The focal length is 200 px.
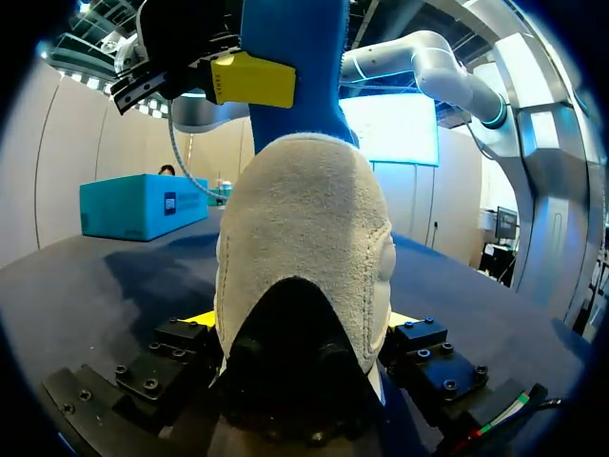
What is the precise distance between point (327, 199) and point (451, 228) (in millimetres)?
2716

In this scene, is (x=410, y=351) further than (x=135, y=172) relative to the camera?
No

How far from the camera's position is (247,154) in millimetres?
2242

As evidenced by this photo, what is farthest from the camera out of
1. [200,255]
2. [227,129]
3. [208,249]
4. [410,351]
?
[227,129]

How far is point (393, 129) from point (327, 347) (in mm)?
1791

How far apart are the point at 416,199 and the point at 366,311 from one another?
7.823 ft

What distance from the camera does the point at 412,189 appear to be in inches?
77.30

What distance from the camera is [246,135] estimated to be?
86.58 inches

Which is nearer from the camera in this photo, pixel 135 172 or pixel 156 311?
pixel 156 311

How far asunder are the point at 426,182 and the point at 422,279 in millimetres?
2281

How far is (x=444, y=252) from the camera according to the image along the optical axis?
82.85 inches

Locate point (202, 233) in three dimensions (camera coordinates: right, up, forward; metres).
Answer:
(-0.239, -0.001, 0.437)

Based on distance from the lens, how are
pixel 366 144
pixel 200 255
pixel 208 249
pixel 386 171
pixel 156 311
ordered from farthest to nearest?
1. pixel 386 171
2. pixel 366 144
3. pixel 208 249
4. pixel 200 255
5. pixel 156 311

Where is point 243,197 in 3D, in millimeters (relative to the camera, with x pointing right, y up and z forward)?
(-22, 13, 71)

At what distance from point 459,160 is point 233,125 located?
9.583 ft

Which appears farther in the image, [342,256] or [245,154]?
[245,154]

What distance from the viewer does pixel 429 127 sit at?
1.21 m

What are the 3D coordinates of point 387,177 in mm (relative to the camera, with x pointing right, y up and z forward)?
(932, 610, 2012)

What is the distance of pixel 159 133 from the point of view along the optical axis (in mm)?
1846

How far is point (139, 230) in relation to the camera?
0.32 m

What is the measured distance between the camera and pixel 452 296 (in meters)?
0.19

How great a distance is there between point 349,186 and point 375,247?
2.3 cm

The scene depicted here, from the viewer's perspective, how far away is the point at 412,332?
2.63 inches
